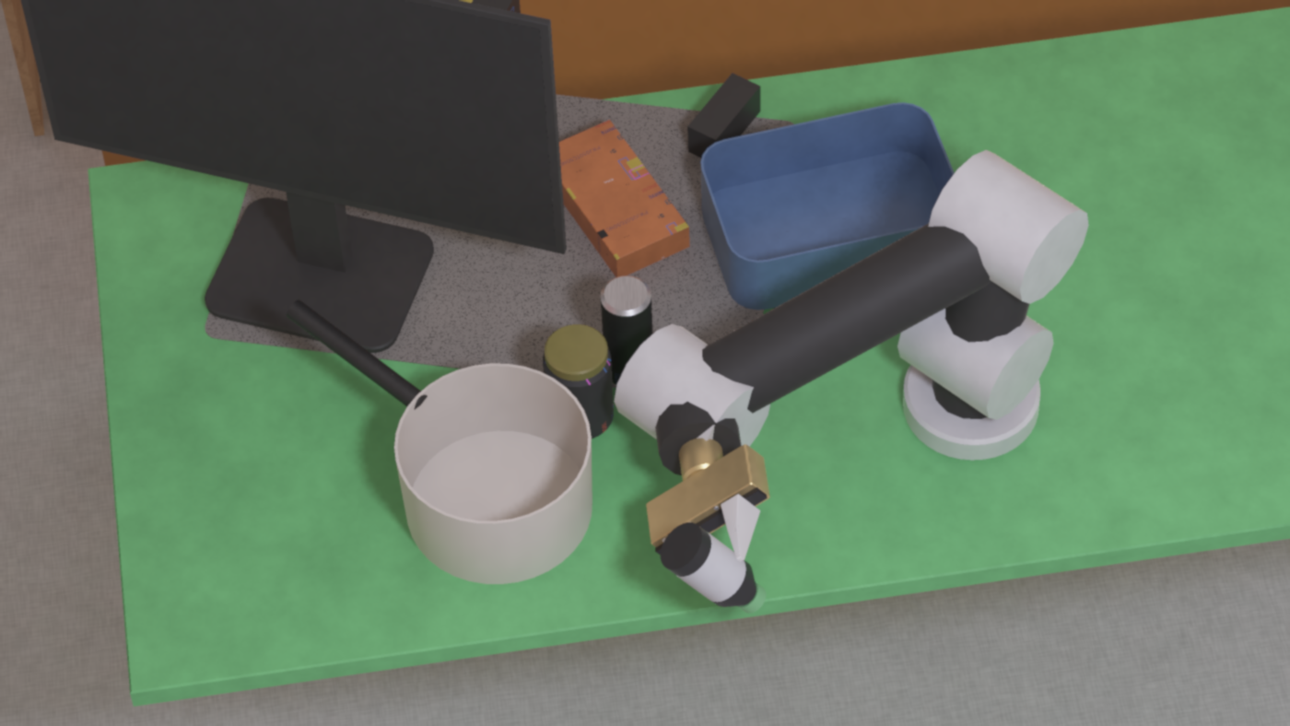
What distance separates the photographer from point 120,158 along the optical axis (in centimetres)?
446.0

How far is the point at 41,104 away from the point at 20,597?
82.4 centimetres

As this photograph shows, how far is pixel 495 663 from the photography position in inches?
178.61

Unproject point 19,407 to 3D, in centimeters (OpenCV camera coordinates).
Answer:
(-83.3, 6.0, 479.7)

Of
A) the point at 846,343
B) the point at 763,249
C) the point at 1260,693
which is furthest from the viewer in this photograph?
the point at 1260,693

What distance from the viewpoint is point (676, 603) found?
12.045 ft

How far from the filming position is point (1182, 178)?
3988 millimetres

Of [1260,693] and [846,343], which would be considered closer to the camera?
[846,343]

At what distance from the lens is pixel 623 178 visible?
12.991 feet

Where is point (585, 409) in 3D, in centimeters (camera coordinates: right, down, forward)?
(-6.2, 4.8, 374.5)

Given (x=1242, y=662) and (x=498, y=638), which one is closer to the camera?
(x=498, y=638)

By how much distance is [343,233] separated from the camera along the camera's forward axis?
3886 millimetres

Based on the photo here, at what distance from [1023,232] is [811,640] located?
111.7cm

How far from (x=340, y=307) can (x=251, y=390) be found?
0.449 feet

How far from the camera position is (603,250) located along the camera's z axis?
3923 millimetres

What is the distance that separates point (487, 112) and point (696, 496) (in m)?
0.438

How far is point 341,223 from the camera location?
152.40 inches
